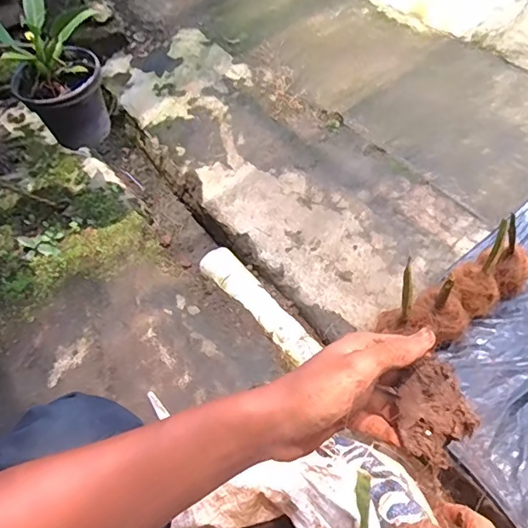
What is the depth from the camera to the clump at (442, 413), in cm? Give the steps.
Edge pixels: (455, 374), (401, 447)
Physical size parallel to the image plane ≈ 6.5 cm
Apparent size = √((455 - 401)² + (447 - 374)²) = 91 px
Focal length ≈ 500 px
Distance = focal length · physical size / apparent size = 500 · 6.5 / 91 = 35.7 cm
